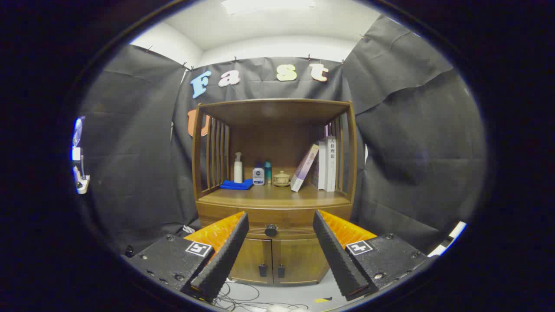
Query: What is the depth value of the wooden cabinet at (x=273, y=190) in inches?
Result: 23.6 inches.
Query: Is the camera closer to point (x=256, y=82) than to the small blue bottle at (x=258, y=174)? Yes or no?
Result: No.
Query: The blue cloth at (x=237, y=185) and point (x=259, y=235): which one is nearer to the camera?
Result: Point (x=259, y=235).
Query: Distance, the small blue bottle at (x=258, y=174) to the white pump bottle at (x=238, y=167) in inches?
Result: 4.4 inches.
